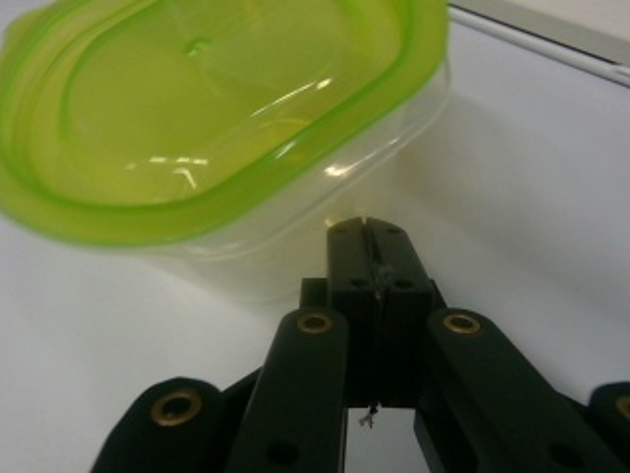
Operator: Which is nearer to us in this shot, the container at pixel (199,109) or the spot at pixel (436,164)?
Robot: the spot at pixel (436,164)
Operator: what is distance of the spot at pixel (48,22) to the camera
I need it in metres.
Robot: approx. 0.208 metres
Operator: Any idea how far the spot at pixel (239,64) is from the container at pixel (199,109)? I need it in metres.
Robot: approx. 0.027 metres
